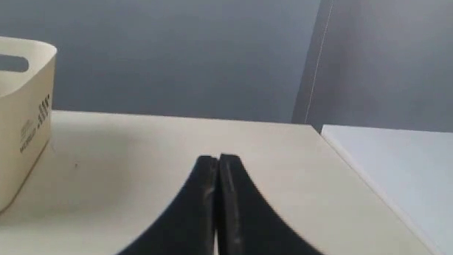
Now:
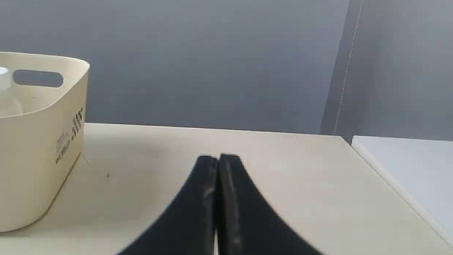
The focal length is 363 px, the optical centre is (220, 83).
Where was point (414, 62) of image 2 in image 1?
[383, 52]
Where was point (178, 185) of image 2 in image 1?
[151, 174]
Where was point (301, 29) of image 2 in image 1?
[275, 17]
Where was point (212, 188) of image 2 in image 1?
on the gripper
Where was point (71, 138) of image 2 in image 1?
[37, 126]
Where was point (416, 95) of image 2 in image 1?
[384, 85]
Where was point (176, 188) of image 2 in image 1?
[148, 177]
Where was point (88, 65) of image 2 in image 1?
[55, 49]
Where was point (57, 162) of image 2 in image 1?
[21, 151]
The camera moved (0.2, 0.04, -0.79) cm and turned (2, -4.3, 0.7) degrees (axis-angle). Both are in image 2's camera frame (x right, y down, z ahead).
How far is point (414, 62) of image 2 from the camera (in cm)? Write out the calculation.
Same point in image 1: (383, 52)
Lens distortion: small
Corrected for the turn = (383, 52) rotated by (-2, 4.3, -0.7) degrees = (416, 62)
Shift in x = 416 − 414 = 2 px, too small to triangulate
Depth by eye ≈ 99.8 cm
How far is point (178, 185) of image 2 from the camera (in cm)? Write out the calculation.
Same point in image 1: (151, 174)
Lens distortion: small
Corrected for the turn = (151, 174) rotated by (-2, 4.3, -0.7) degrees = (180, 187)
Shift in x = 180 − 178 = 2 px, too small to triangulate
Depth by eye ≈ 50.7 cm
